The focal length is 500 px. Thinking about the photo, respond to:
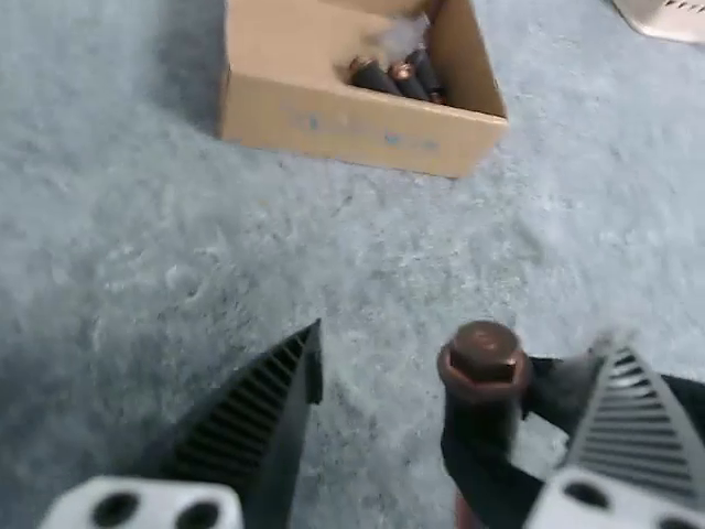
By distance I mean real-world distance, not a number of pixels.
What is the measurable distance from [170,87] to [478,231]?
0.177 metres

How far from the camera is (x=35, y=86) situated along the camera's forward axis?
230 millimetres

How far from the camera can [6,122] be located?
21.8 centimetres

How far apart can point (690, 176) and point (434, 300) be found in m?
0.239

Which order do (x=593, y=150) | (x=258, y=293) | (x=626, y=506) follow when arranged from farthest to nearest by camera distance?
(x=593, y=150)
(x=258, y=293)
(x=626, y=506)

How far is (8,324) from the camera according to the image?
0.600 feet

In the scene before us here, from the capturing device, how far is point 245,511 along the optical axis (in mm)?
74

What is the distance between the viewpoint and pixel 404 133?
0.844 ft

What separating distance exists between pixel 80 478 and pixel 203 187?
12.7 cm

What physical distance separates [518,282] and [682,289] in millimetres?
114

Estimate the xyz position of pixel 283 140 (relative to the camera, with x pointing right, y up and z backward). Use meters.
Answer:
(-0.035, 0.063, -0.253)

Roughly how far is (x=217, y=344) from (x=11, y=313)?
7.5 cm

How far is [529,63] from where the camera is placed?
1.162ft

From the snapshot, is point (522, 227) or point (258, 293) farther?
point (522, 227)

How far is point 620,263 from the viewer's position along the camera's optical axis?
0.288 m

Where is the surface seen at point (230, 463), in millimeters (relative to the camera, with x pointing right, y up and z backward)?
(-21, -34, -86)

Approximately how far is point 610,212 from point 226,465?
0.293 meters

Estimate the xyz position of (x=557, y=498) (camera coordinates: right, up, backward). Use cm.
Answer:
(2.8, -3.2, -6.7)

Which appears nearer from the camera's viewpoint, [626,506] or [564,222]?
[626,506]

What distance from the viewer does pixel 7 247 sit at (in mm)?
195

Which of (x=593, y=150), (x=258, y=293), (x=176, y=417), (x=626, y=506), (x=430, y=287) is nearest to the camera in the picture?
(x=626, y=506)

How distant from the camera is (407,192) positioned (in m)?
0.267

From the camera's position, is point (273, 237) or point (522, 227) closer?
point (273, 237)
